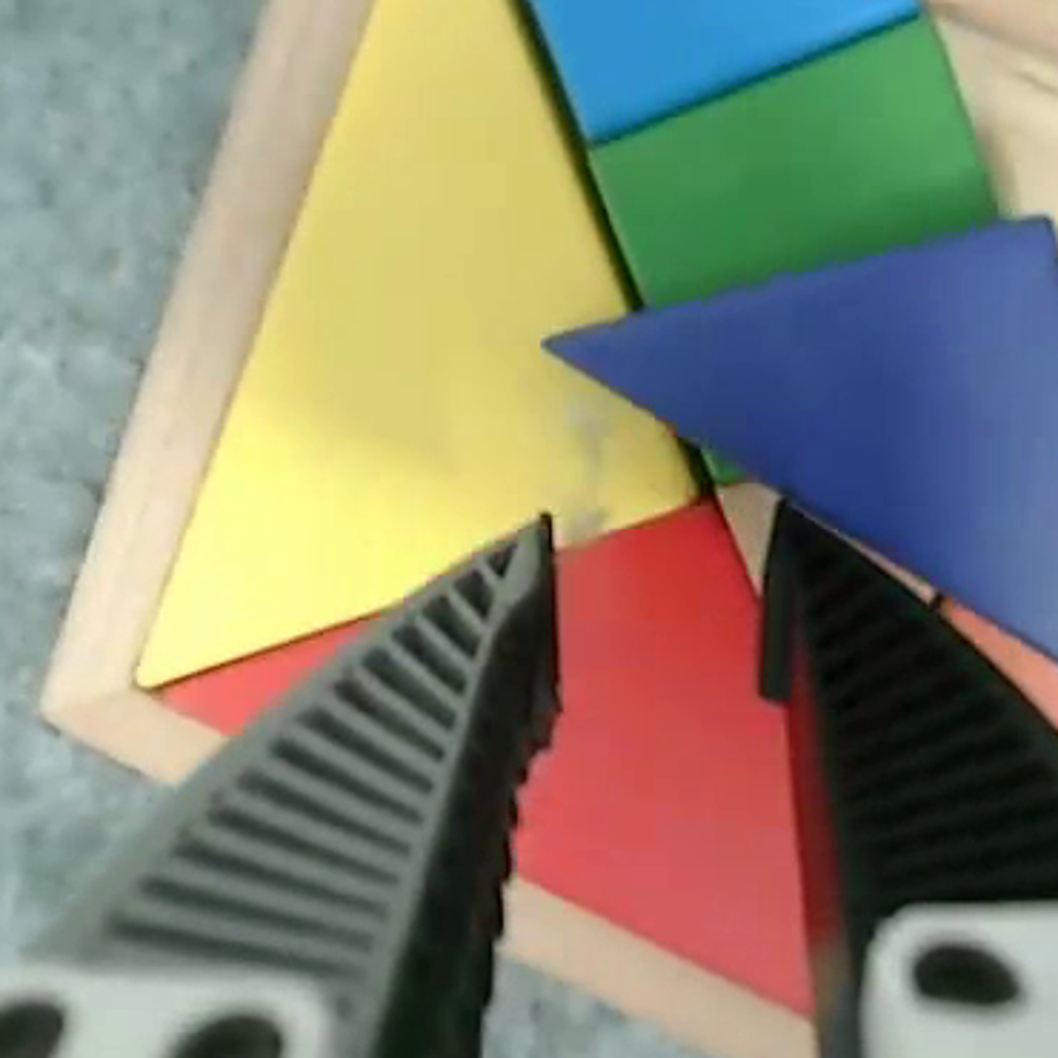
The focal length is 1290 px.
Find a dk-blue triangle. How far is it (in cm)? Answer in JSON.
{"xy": [902, 407], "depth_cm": 12.5}
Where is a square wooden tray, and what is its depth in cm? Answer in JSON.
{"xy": [210, 324], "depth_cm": 14.0}
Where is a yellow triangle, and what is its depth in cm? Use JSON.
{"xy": [404, 335], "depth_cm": 13.7}
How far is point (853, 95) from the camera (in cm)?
12.6
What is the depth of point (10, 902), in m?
0.168
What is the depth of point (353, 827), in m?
0.088
